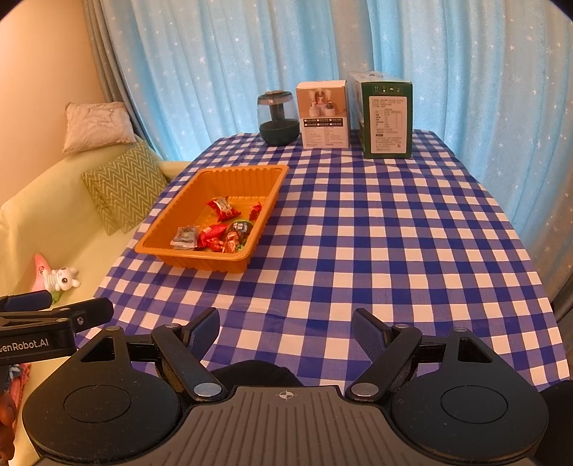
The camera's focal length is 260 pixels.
Prompt: I need to know: is the spot at pixel (77, 155) nearer the camera than the orange plastic tray located at (201, 183) is?
Response: No.

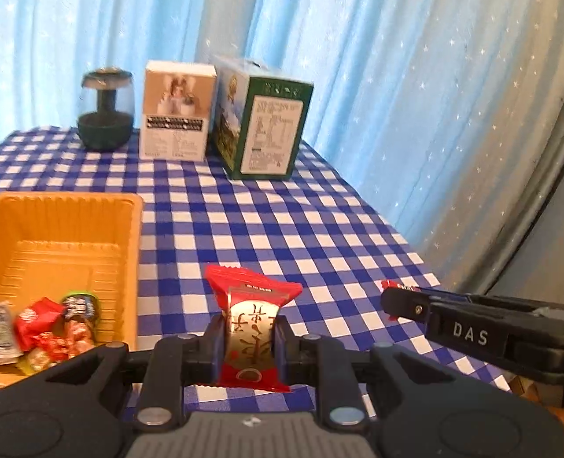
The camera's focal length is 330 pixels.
Prompt: I need to know: is the green box located at (263, 126) nearer the camera than the orange tray located at (128, 245) is?
Response: No.

